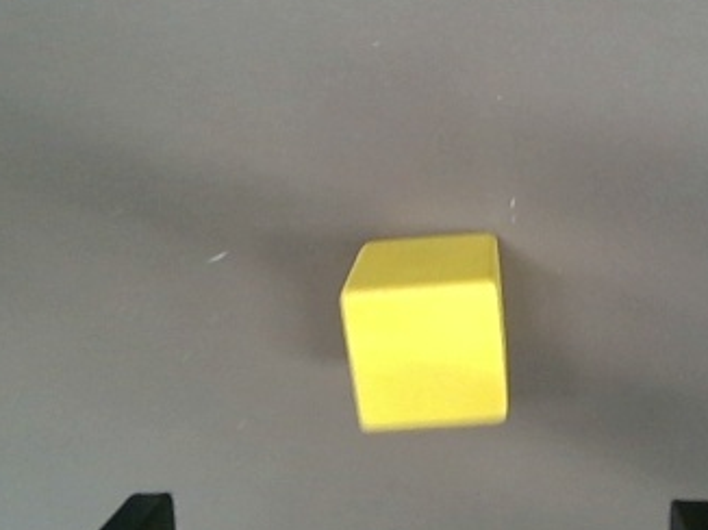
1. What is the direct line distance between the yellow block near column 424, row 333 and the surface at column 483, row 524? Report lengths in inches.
Roughly 4.7 inches.
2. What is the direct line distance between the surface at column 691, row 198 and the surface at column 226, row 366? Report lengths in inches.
Roughly 7.3 inches.
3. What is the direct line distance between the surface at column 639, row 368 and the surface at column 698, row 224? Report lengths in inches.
Roughly 2.4 inches.
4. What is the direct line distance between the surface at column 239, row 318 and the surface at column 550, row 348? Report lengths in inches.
Roughly 4.7 inches.
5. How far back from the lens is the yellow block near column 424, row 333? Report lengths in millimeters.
Roughly 267 millimeters.
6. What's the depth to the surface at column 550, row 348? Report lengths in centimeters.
Roughly 31.4 centimeters.
